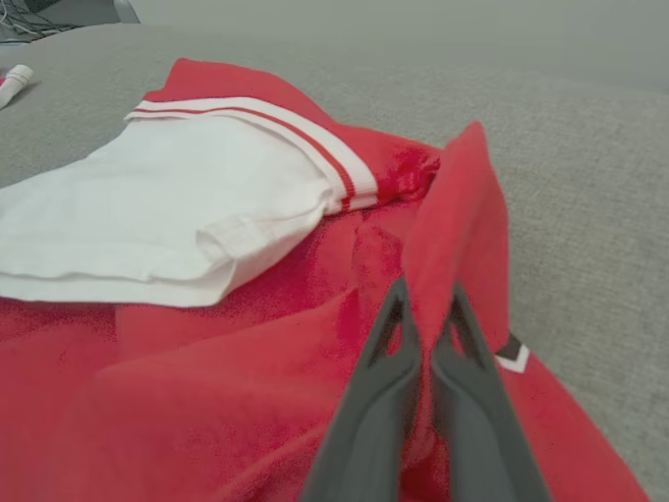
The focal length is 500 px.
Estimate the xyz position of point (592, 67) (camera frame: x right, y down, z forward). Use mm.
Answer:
(276, -200, 500)

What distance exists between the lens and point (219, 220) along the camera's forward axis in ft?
0.560

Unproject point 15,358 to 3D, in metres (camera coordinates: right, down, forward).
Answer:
(-0.103, 0.035, 0.180)

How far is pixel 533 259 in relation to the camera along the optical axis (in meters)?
0.165

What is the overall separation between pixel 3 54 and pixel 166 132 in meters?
0.346

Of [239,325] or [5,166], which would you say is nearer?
[239,325]

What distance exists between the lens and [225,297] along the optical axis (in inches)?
6.67

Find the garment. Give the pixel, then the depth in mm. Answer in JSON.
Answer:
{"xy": [187, 207], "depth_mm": 183}

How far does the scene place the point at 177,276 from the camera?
16.3 centimetres

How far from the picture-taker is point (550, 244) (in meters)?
0.168

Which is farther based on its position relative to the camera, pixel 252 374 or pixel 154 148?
pixel 154 148

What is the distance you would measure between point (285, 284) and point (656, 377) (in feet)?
0.388

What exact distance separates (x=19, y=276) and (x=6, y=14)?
6.650ft

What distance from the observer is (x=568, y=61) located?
51.4 cm

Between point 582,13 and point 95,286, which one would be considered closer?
point 95,286

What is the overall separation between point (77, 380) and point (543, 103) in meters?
0.236

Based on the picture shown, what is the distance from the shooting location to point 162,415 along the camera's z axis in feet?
0.410

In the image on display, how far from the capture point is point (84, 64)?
0.417m
